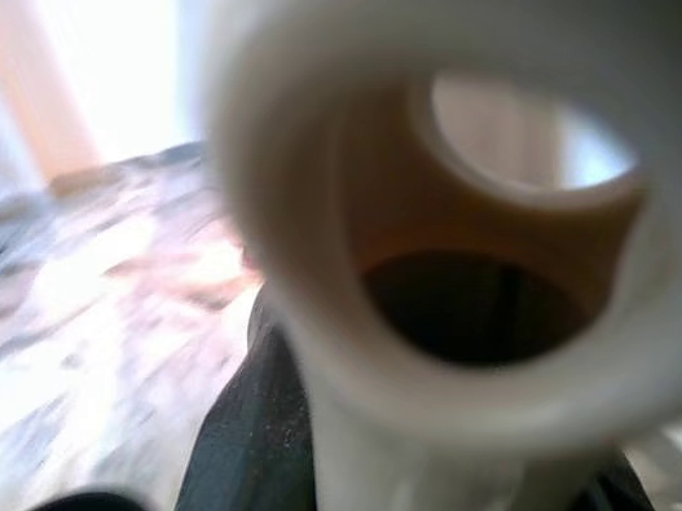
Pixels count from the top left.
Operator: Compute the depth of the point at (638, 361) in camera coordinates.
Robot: 1.9 inches, roughly.
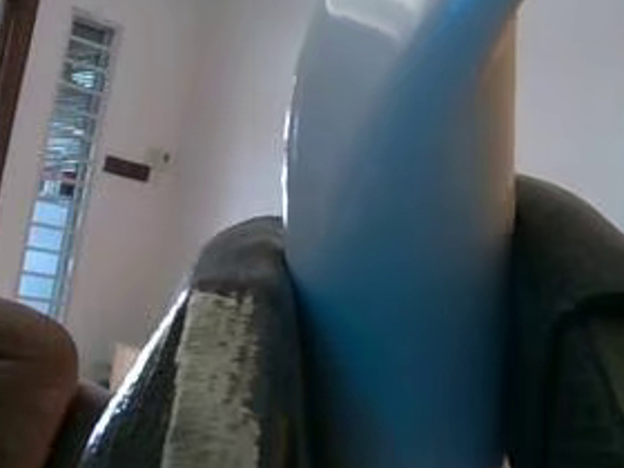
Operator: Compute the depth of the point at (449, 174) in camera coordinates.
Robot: 2.8 inches, roughly.
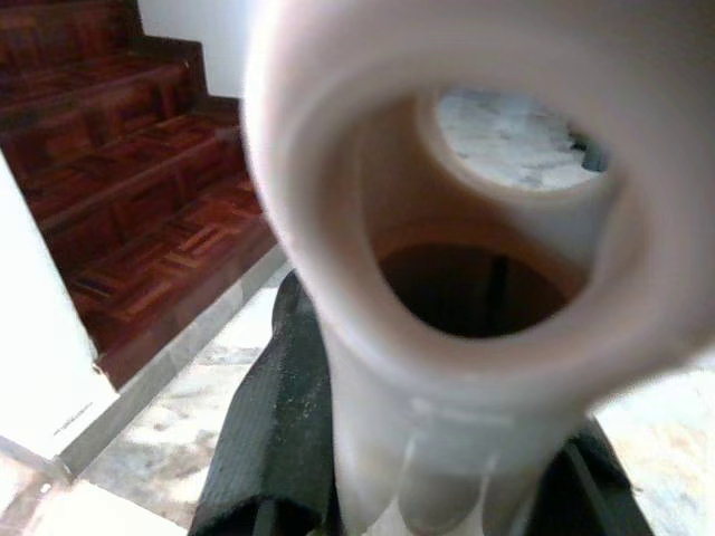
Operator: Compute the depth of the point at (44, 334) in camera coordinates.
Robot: 28.5 inches, roughly.
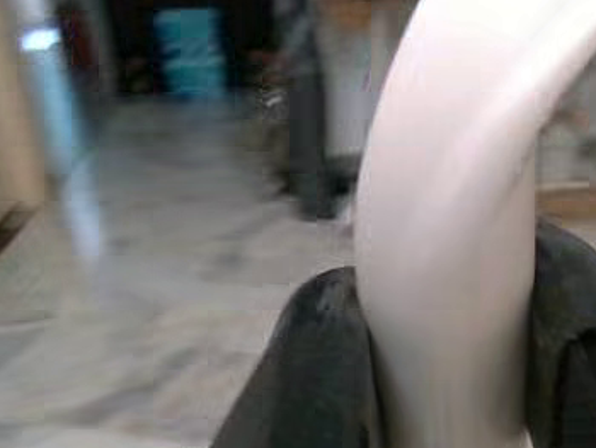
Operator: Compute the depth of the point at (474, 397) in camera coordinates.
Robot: 2.9 inches, roughly.
